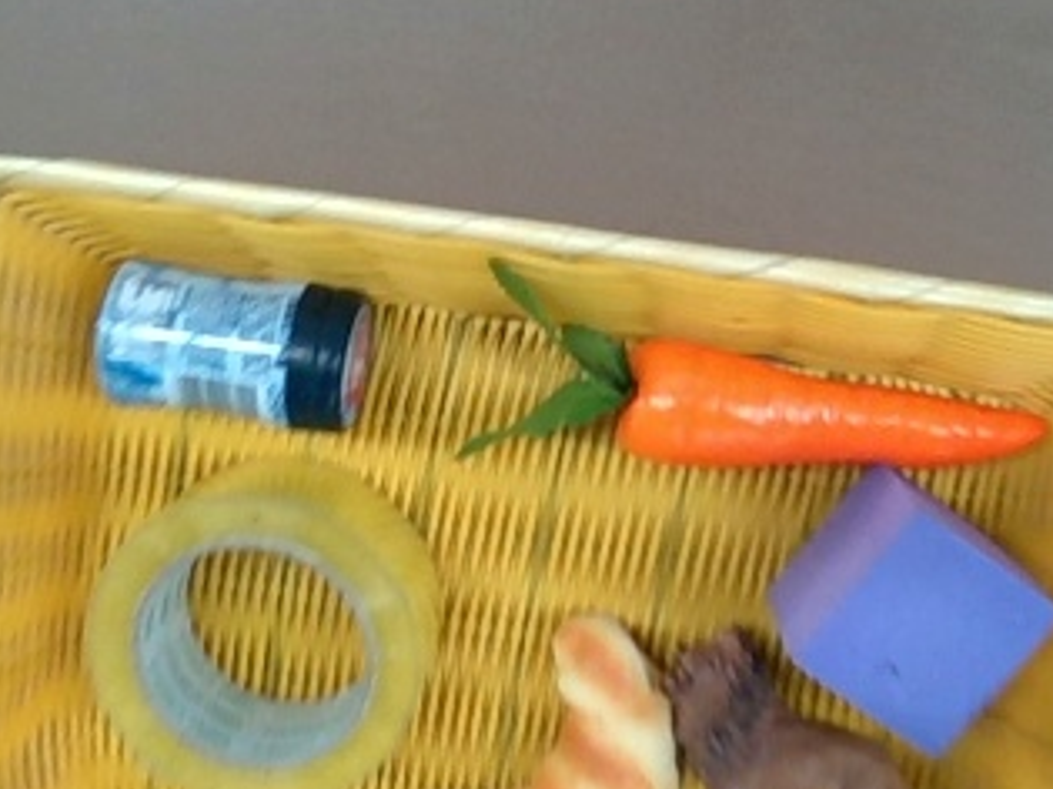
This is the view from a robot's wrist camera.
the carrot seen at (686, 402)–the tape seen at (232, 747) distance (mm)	194
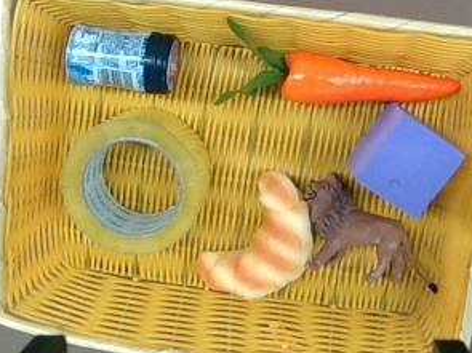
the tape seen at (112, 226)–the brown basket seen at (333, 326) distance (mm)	205
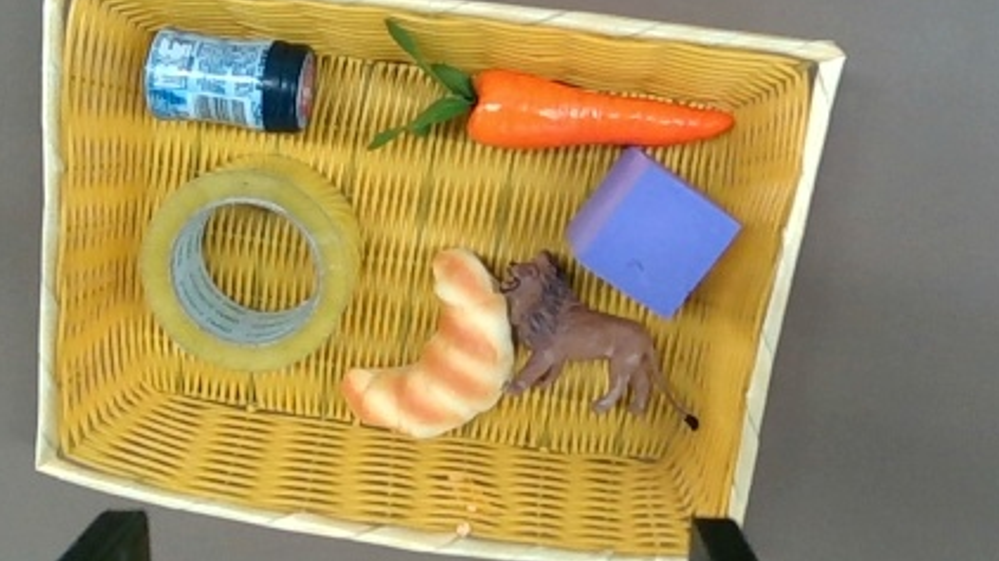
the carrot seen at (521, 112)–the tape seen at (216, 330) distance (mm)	204
